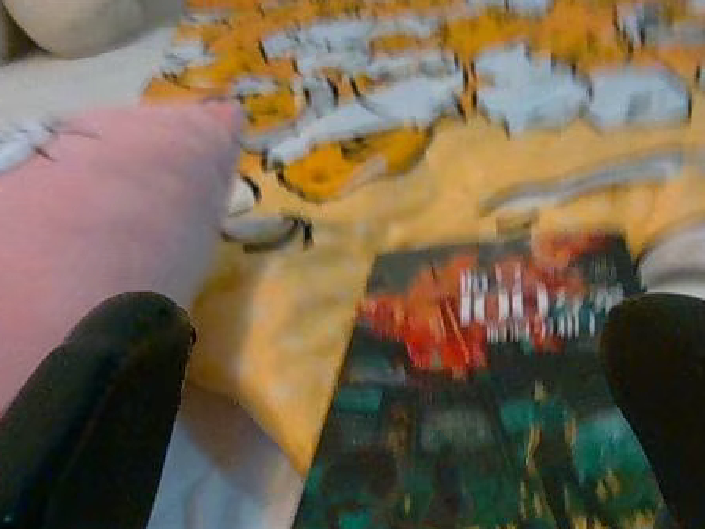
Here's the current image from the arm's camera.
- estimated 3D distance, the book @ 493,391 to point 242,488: 0.121 m
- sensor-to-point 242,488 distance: 0.290 m
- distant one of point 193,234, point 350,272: point 350,272
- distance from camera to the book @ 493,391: 0.262 m
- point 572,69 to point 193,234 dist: 0.487 m
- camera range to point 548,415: 0.245 m
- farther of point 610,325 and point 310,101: point 310,101
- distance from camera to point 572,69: 0.636 m
